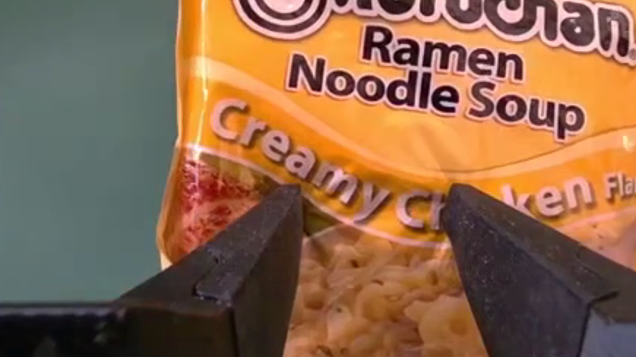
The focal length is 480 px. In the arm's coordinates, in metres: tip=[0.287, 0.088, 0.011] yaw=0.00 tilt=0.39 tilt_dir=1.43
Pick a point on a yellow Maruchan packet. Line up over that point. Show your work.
Yellow Maruchan packet: at (449, 75)
Where the gripper would land: (378, 205)
Gap right in the picture ≈ 0.014 m
Gap up in the picture ≈ 0.029 m
Picture right, in the arm's axes = (cos(yaw), sin(yaw)) = (cos(0.00), sin(0.00)) = (1.000, 0.000)
Picture up, in the arm's axes = (-sin(yaw), cos(yaw)) = (0.000, 1.000)
Move = gap right × picture right + gap up × picture up = 0.014 × (1.000, 0.000) + 0.029 × (0.000, 1.000) = (0.014, 0.029) m
Target = tip + move = (0.287, 0.088) + (0.014, 0.029) = (0.301, 0.117) m
Length of the move = √(0.014² + 0.029²) = 0.032 m
Lined up already (within 0.02 m)? 0.032 ≥ 0.02, so no
